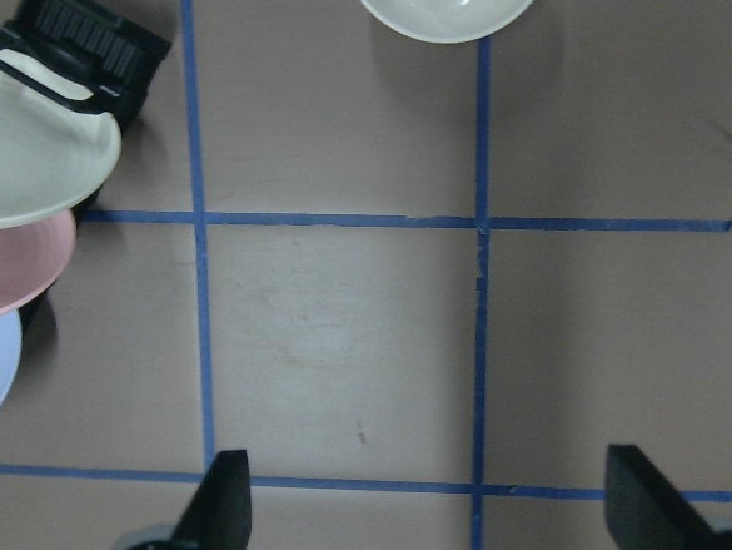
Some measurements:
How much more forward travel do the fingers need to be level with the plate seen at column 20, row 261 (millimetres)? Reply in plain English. The forward distance from the fingertips along the approach axis to the plate seen at column 20, row 261 is 271 millimetres.
